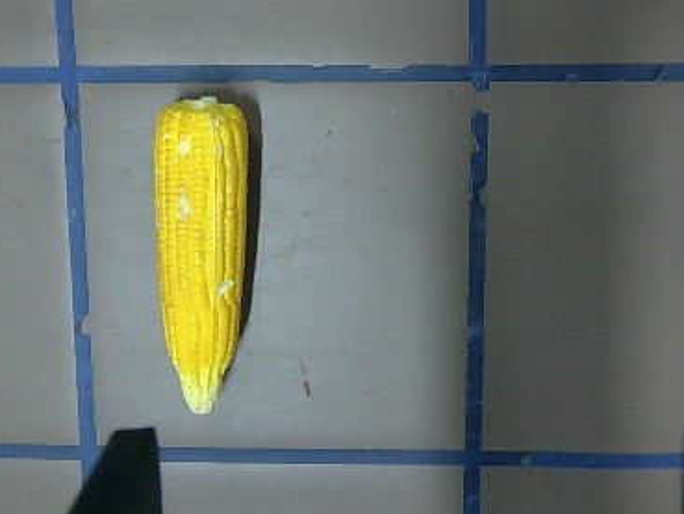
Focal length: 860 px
[request] I'd like to know the vertical offset, gripper frame, from my fingers' line to the corn seen at <201, 141>. (Unit: centimeters)
[reply] up by 2.0 centimeters
[request] The gripper must shift which way to line up with the corn seen at <201, 141>, left or right?
A. right
B. left
[reply] B.
[request] Quick check: fingertips to the corn seen at <201, 141>, along the approach axis, how far?
A. 7.7 centimeters
B. 30.9 centimeters
C. 15.4 centimeters
[reply] B.
